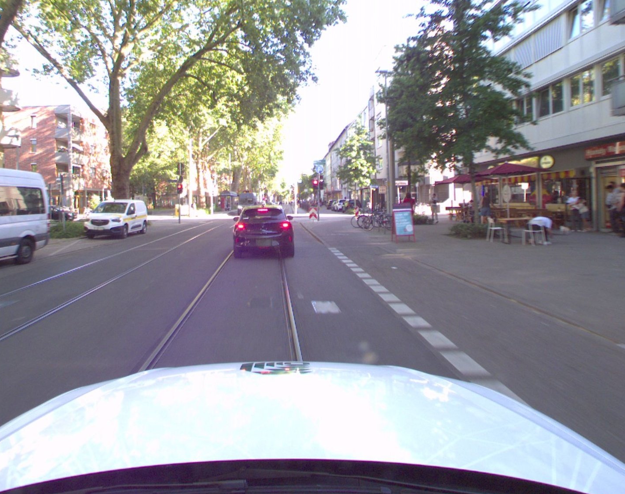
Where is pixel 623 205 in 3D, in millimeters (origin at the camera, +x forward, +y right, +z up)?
(14960, 9991, 1444)

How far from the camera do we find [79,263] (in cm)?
1094

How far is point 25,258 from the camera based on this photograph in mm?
11085

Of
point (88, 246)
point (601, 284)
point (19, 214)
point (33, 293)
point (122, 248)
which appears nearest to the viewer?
point (33, 293)

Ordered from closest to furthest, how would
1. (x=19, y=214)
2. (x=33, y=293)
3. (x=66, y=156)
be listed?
(x=33, y=293) < (x=19, y=214) < (x=66, y=156)

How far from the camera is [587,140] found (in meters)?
17.2

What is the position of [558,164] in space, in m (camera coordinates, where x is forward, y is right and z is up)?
(20.39, 11.05, 3.83)

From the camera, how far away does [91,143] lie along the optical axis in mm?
53865

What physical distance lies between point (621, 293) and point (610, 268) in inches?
99.0

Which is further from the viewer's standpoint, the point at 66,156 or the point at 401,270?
the point at 66,156

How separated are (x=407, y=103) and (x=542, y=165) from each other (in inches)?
374

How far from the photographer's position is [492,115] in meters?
15.4

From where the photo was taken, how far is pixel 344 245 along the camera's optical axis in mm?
14792

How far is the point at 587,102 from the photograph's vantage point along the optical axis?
16.7m

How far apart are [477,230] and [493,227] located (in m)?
1.62

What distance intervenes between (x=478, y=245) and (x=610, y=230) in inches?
288

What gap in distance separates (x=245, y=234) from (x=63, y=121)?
51.7m

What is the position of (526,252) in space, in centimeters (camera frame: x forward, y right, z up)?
(1201, 554, -5)

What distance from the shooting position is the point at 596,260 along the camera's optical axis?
10.3 m

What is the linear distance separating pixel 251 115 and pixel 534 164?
17068 mm

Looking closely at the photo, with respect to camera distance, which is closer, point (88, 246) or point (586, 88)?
point (88, 246)

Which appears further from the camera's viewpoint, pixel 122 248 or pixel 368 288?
pixel 122 248

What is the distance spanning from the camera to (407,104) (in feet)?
52.3
